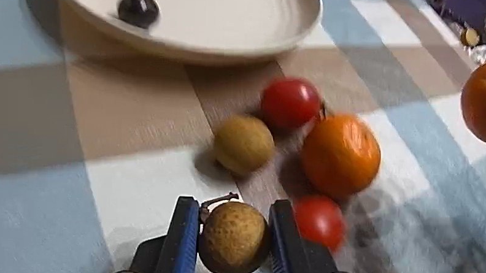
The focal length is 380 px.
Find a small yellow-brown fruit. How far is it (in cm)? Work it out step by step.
Position in the image: (242, 143)
Opposite edges: (217, 160), (267, 127)
Apparent span = √((267 - 217)² + (160 - 127)²) = 60 px
True span ≈ 2.7 cm
Depth = focal length · true span / apparent span = 380 · 2.7 / 60 = 17.1 cm
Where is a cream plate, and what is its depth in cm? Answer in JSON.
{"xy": [214, 18], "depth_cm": 24.3}
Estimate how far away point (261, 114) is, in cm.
20.7
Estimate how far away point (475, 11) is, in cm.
114.1
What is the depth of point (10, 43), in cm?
17.8
